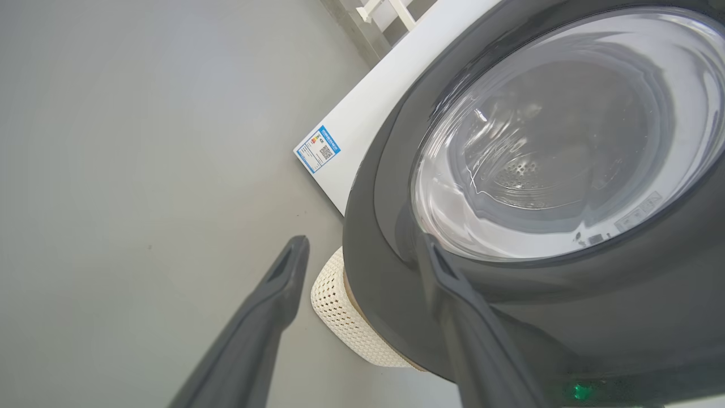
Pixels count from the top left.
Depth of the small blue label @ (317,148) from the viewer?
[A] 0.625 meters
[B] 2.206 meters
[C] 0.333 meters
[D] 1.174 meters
[A]
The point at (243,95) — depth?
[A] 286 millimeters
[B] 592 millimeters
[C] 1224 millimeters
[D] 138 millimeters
[B]
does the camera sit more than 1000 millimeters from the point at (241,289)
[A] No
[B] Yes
[A]
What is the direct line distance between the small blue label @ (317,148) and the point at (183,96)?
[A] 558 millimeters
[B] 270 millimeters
[B]
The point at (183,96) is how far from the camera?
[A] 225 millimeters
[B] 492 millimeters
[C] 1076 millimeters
[B]
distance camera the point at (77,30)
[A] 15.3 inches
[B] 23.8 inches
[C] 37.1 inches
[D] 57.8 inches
[A]
